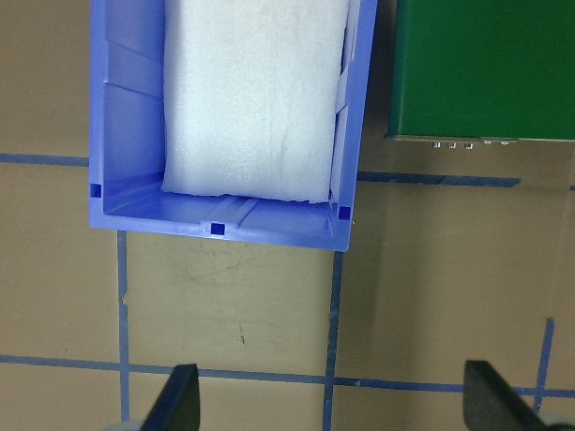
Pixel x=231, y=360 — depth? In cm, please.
about 50.2 centimeters
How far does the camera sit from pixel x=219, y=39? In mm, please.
about 405 millimeters
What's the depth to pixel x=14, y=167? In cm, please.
about 47.4 centimeters
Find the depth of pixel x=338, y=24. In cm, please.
about 39.7 centimeters
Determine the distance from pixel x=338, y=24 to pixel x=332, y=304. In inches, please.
about 11.3 inches
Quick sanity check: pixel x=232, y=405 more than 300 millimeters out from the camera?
yes
